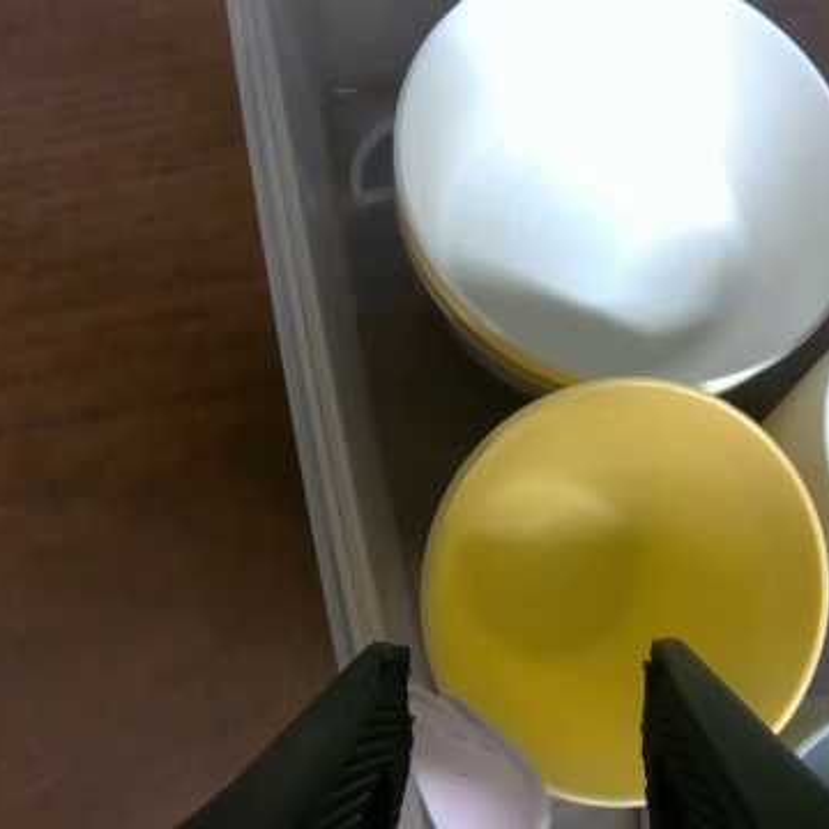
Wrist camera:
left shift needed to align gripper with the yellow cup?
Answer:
No.
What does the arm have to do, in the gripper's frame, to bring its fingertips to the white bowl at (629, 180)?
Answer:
38 millimetres to the right, 36 millimetres up and 170 millimetres forward.
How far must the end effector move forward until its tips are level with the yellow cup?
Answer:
66 millimetres.
